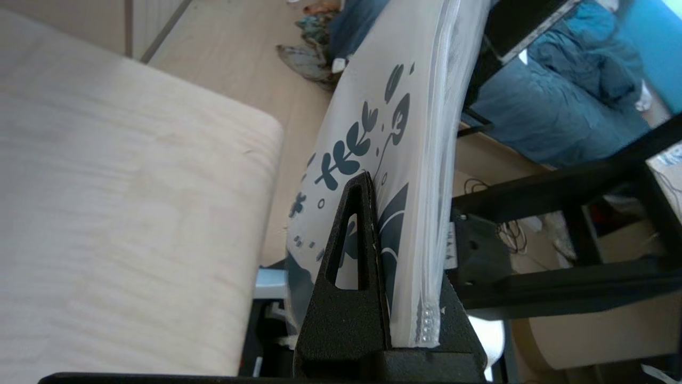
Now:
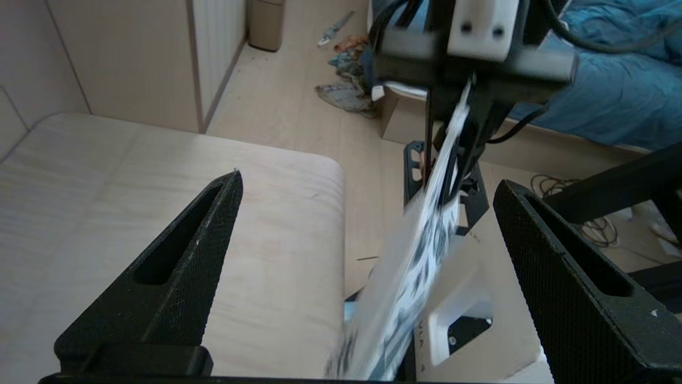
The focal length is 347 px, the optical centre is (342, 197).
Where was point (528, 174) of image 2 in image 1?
[464, 176]
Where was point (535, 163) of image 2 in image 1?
[473, 168]
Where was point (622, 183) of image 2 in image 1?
[540, 191]
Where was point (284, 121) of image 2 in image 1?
[237, 74]
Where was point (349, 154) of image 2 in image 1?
[299, 123]
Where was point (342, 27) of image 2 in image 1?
out of view
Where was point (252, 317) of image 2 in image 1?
[153, 268]
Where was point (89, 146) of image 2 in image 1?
out of view
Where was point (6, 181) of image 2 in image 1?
out of view
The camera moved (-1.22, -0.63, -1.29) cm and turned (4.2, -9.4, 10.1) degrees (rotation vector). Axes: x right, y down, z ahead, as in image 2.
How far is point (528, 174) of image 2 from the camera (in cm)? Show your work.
In image 1: (464, 176)
Lens distortion: small
Corrected for the turn = (464, 176) rotated by (-4.2, 9.4, -10.1) degrees = (528, 173)
Disparity in y = 173 - 174 = -1 px, too small to triangulate
Estimated depth ≈ 169.9 cm
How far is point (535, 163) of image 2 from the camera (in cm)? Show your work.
In image 1: (473, 168)
Lens distortion: small
Corrected for the turn = (473, 168) rotated by (-4.2, 9.4, -10.1) degrees = (536, 163)
Disparity in x = 536 - 535 = 1 px, too small to triangulate
Estimated depth ≈ 168.0 cm
